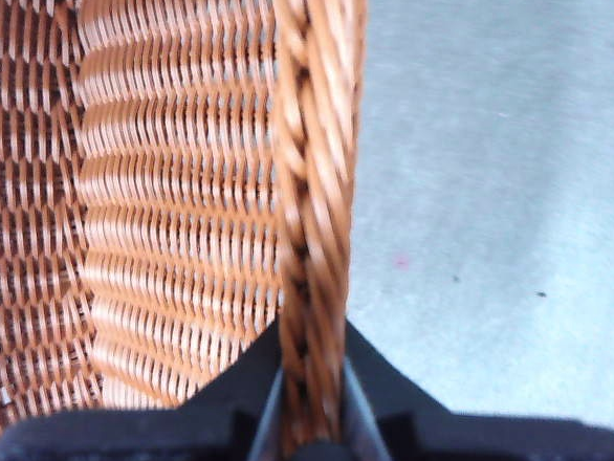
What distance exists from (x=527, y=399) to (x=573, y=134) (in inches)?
6.91

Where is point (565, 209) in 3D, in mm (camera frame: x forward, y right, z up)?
(305, 168, 14)

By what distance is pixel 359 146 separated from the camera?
332mm

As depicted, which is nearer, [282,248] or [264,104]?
[282,248]

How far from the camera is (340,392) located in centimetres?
9.3

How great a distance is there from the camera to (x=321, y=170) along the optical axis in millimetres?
90

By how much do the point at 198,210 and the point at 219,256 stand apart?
22mm

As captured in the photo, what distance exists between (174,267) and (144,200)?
0.115 ft

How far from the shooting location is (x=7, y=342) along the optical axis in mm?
229

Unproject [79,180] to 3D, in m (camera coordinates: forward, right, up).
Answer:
(0.242, -0.115, 0.025)

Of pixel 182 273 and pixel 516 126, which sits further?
pixel 516 126

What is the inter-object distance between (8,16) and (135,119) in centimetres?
7.8

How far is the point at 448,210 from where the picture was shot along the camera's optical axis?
1.052 ft

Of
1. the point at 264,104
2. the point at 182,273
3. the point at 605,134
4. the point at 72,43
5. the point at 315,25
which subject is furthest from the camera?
the point at 605,134

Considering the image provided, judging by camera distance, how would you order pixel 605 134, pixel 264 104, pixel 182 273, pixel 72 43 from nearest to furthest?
1. pixel 264 104
2. pixel 182 273
3. pixel 72 43
4. pixel 605 134

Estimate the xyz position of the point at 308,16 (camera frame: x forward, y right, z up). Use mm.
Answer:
(87, 0, 40)

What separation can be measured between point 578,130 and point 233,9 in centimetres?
24.0

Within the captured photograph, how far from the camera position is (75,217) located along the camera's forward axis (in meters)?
0.24

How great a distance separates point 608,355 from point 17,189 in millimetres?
352

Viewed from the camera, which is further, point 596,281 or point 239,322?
point 596,281

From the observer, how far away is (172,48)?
7.78 inches

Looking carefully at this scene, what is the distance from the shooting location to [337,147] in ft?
0.29

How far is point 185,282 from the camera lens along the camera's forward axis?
0.654ft
